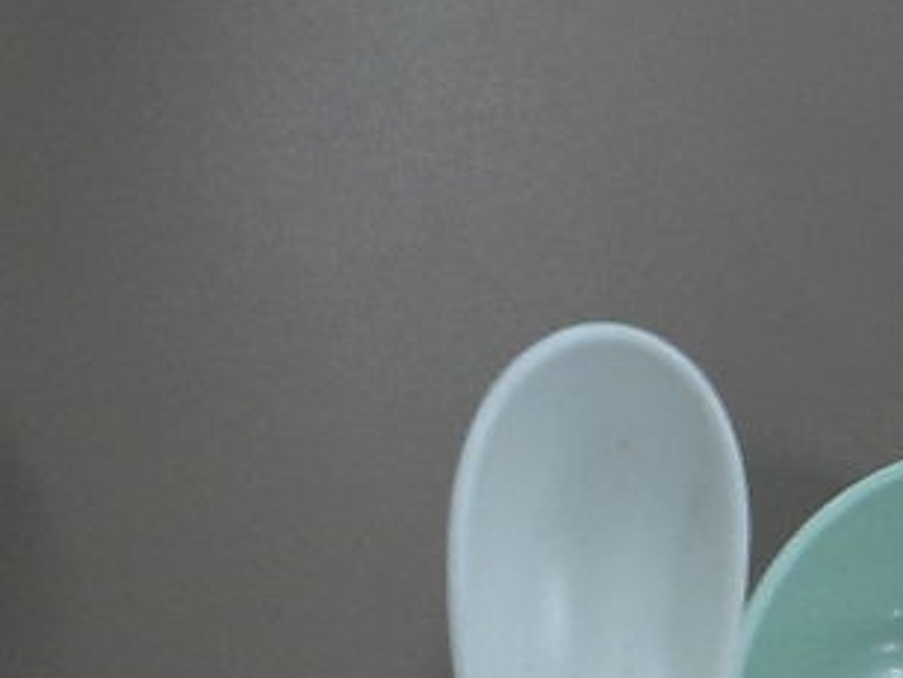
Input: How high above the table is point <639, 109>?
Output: It's 0.0 centimeters up.
